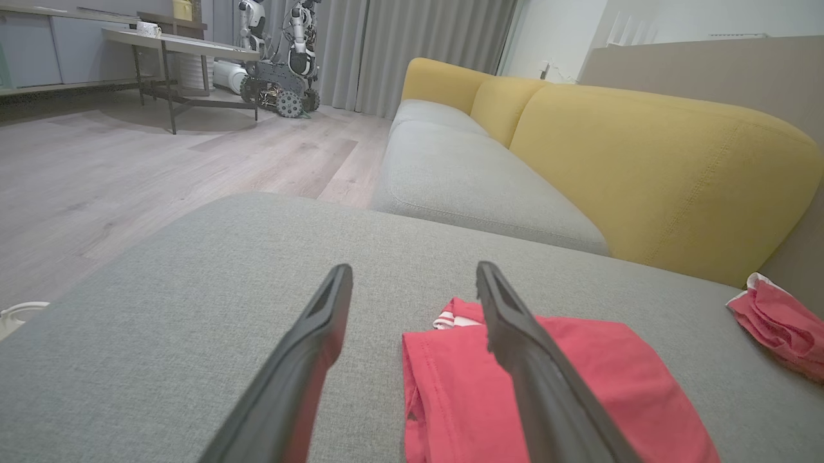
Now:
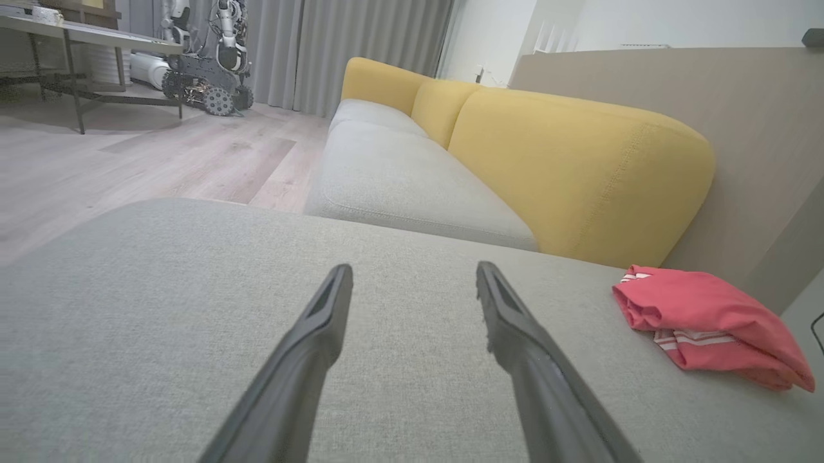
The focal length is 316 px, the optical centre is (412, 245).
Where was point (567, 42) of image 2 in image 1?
[645, 33]
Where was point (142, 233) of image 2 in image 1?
[241, 223]
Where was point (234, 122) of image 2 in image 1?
[302, 123]
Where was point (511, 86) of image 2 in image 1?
[580, 82]
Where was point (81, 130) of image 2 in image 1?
[173, 130]
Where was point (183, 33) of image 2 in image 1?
[258, 41]
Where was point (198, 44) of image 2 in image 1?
[271, 51]
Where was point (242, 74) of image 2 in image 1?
[310, 78]
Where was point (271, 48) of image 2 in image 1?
[337, 52]
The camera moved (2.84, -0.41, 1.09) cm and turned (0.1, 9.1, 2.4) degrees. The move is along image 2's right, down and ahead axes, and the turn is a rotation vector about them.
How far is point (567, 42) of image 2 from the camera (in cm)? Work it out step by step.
Same point in image 1: (645, 33)
Lens distortion: too large to triangulate
Depth ≈ 171.5 cm
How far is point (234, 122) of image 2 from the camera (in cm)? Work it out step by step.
Same point in image 1: (302, 123)
Lens distortion: small
Without the rotation = (302, 123) rotated by (-0.1, -9.1, -2.4) degrees = (236, 121)
Parallax in x = 236 − 234 = 2 px, too small to triangulate
Depth ≈ 229.4 cm
